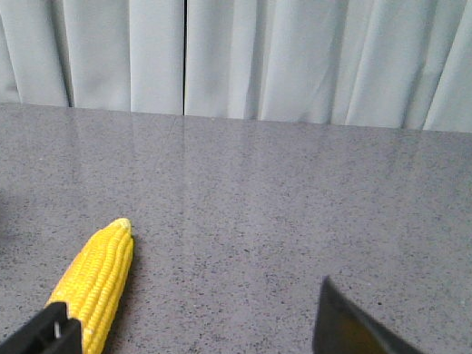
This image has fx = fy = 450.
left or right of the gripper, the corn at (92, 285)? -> Left.
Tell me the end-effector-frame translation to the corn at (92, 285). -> Left 7.5 centimetres, down 9.9 centimetres, forward 19.2 centimetres.
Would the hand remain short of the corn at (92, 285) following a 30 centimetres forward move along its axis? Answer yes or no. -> No.
